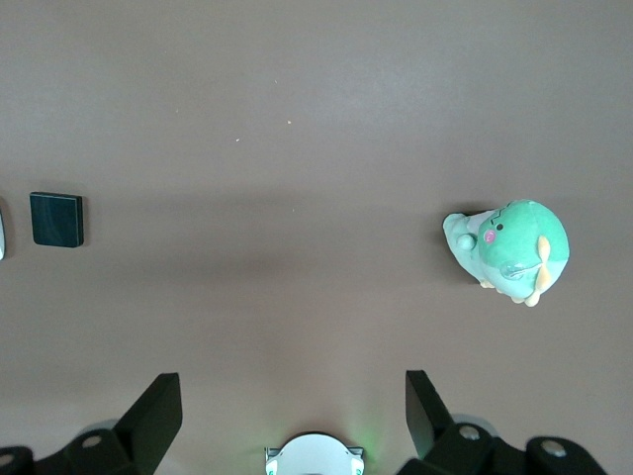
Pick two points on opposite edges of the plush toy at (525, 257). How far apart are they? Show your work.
Real span ~ 13.6 cm
Edge pixels: (481, 213), (552, 284)
Span in the image = sqrt((552 - 481)**2 + (284 - 213)**2) = 100 px
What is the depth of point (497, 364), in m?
0.689
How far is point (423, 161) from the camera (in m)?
0.594
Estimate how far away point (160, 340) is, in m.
0.672
